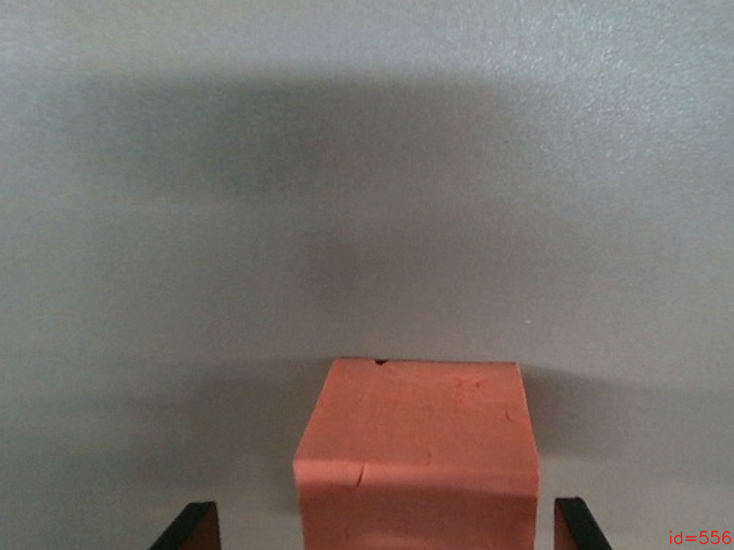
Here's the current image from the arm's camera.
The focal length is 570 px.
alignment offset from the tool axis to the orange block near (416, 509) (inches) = right by 0.3, up by 0.3
